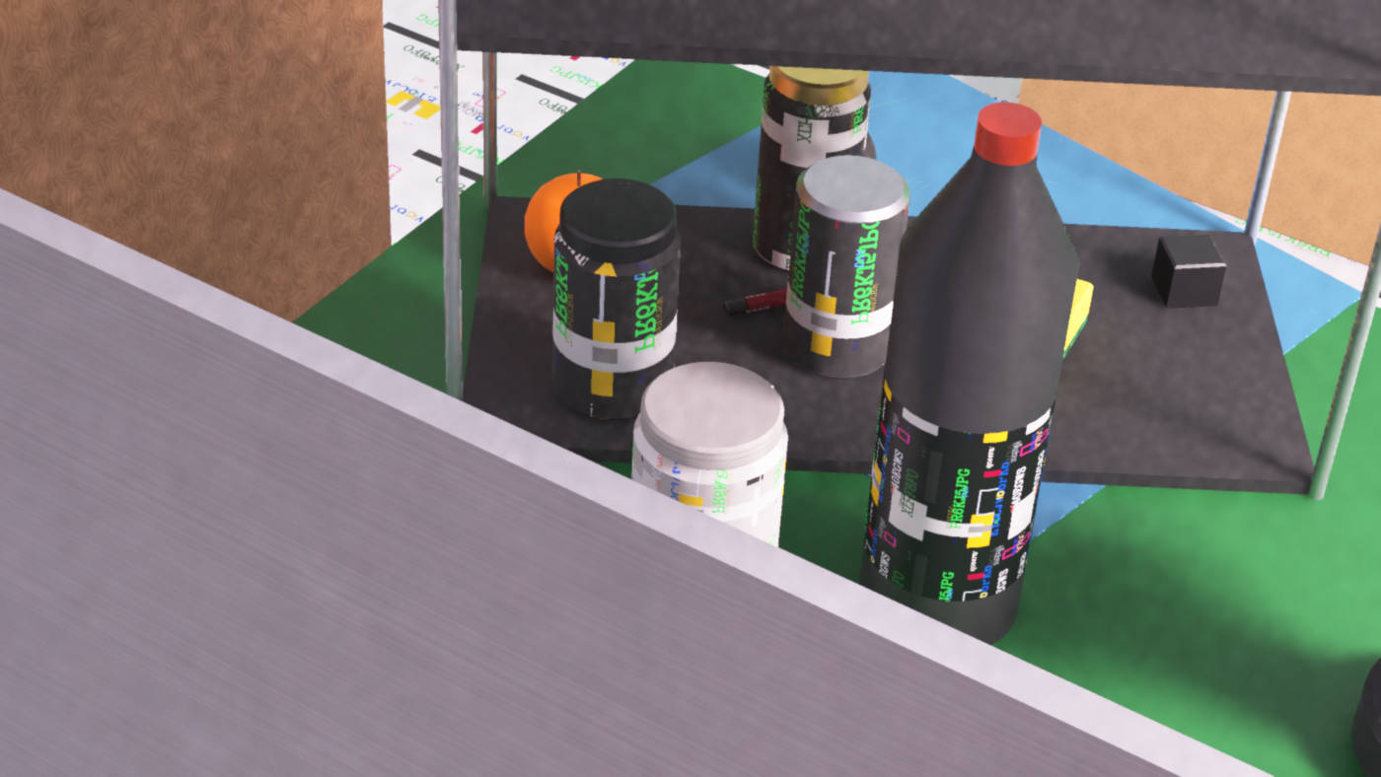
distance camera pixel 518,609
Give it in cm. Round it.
approx. 108 centimeters
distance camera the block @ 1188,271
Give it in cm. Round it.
approx. 154 centimeters
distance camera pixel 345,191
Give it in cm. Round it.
approx. 202 centimeters
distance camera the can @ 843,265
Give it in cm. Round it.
approx. 143 centimeters
